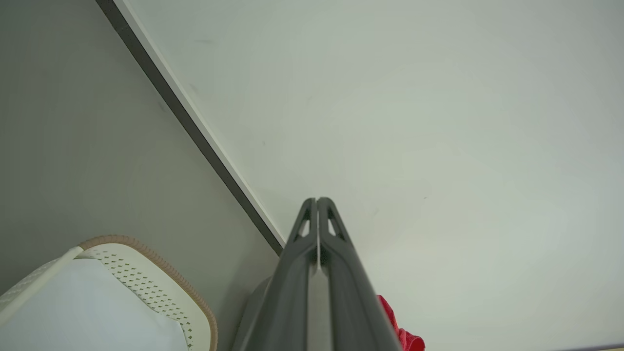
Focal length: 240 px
range to the point at (569, 94)	20 in.
closer: the point at (106, 21) or the point at (513, 278)	The point at (106, 21).
distance from the point at (513, 278) to the point at (321, 155)	37 in.
the point at (124, 224) observed depth	19 in.
distance camera to the point at (134, 97)	22 in.
farther one between the point at (321, 155) and the point at (235, 38)	The point at (321, 155).
